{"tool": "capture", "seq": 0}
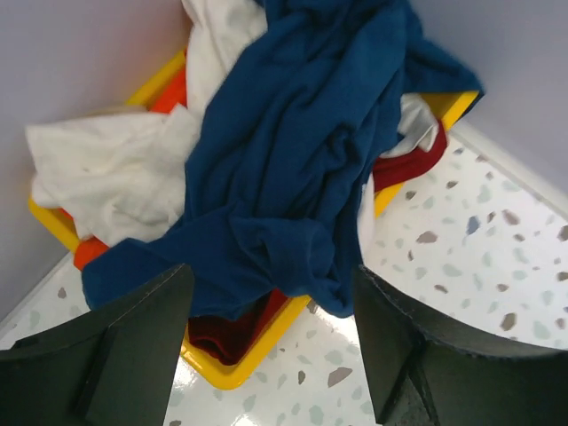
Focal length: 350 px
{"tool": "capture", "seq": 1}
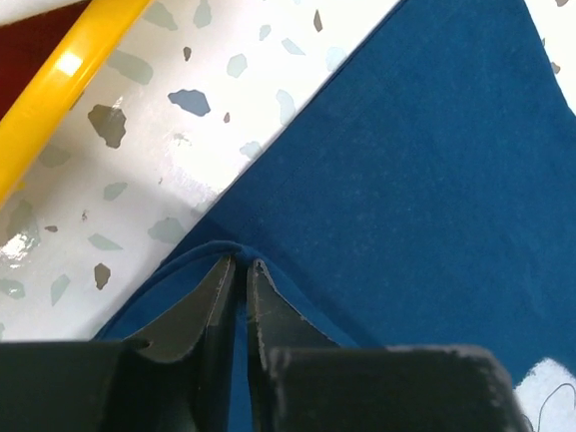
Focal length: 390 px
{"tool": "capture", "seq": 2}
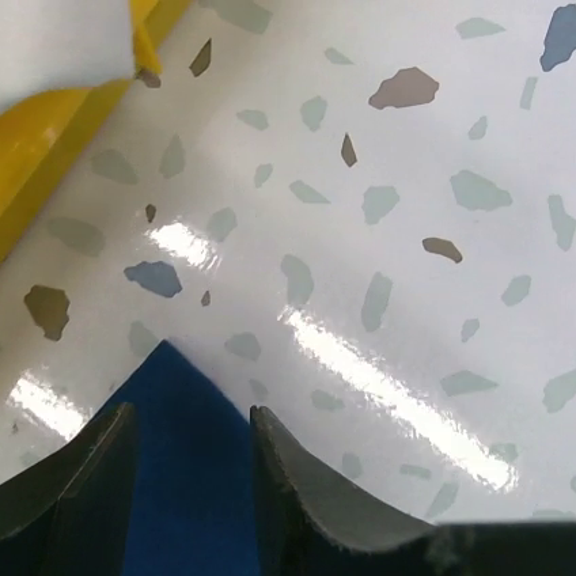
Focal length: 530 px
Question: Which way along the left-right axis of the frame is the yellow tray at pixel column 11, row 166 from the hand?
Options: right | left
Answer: left

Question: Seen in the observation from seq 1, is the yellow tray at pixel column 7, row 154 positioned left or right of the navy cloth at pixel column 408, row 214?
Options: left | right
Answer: left

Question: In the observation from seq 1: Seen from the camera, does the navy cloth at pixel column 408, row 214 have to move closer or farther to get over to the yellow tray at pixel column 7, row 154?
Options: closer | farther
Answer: closer

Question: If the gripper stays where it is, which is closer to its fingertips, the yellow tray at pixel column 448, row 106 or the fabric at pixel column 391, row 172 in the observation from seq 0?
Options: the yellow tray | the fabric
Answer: the fabric

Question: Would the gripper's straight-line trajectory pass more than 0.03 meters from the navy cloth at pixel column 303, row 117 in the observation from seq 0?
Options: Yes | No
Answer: No

